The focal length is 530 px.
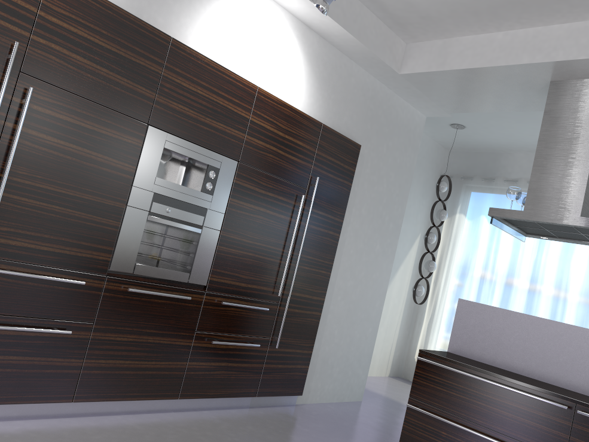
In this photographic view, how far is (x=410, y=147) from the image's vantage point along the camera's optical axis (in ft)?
19.0

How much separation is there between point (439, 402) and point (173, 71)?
9.70 ft

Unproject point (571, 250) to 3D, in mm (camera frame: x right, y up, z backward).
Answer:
(3476, -376, -6649)

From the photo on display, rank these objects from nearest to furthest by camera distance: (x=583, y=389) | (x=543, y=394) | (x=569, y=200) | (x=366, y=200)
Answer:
(x=543, y=394), (x=583, y=389), (x=569, y=200), (x=366, y=200)

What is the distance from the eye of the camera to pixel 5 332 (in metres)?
2.94

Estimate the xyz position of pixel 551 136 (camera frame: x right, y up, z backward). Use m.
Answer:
(2.06, 0.68, -4.23)

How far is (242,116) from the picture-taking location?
156 inches

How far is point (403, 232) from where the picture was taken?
7.50m

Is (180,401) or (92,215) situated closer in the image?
(92,215)

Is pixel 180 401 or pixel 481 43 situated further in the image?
pixel 481 43

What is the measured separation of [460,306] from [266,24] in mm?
2737

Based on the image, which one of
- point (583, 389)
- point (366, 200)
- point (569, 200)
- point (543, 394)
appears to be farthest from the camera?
point (366, 200)

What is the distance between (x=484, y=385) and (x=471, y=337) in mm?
647

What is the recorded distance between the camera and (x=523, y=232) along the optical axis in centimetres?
489

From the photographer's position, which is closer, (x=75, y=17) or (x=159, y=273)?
(x=75, y=17)

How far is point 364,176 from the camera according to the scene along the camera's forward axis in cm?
525

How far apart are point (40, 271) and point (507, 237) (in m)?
5.99

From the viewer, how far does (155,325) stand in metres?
3.64

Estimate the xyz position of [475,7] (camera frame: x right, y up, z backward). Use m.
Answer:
(1.40, 1.65, -4.09)

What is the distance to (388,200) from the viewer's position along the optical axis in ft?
18.4

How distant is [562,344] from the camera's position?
3.79 m

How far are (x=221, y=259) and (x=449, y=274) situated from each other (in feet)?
15.2

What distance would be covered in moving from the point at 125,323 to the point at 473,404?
2420 mm
